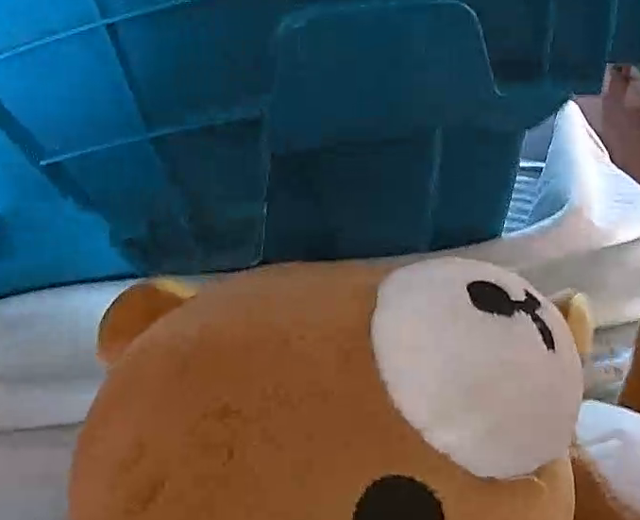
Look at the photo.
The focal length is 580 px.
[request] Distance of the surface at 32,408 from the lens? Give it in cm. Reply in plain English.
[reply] Measured from the camera, the surface at 32,408 is 22.8 centimetres away.
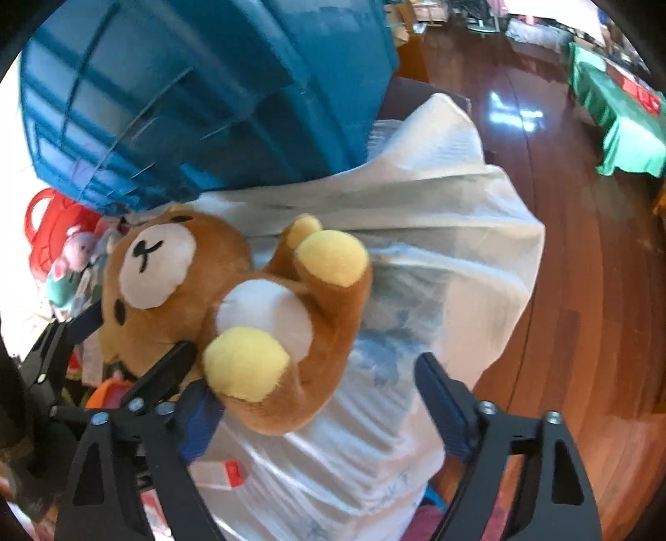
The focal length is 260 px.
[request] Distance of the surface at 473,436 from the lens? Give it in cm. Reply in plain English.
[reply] Measured from the camera, the surface at 473,436 is 6.2 centimetres away.
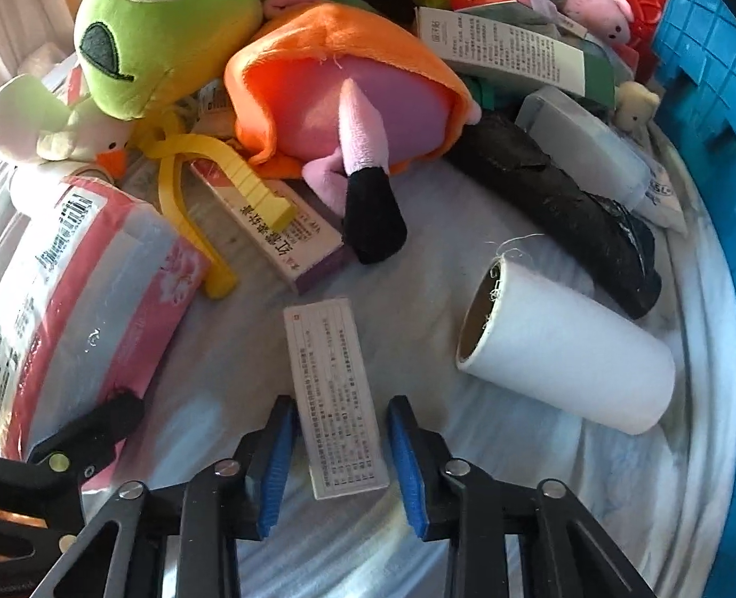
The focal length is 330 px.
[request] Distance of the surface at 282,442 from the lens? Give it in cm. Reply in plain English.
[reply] Measured from the camera, the surface at 282,442 is 8.7 centimetres away.
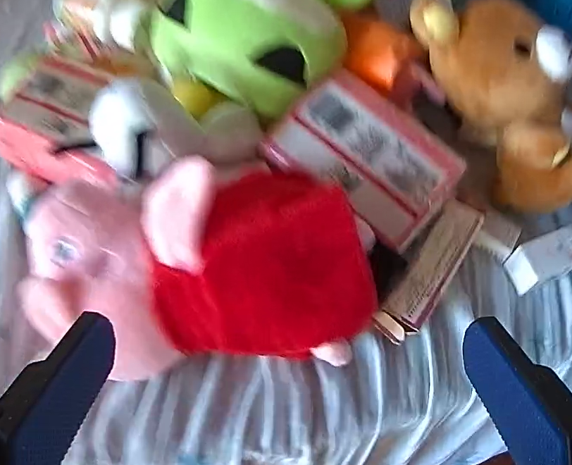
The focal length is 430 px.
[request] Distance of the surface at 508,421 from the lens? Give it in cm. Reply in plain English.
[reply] Measured from the camera, the surface at 508,421 is 8.1 centimetres away.
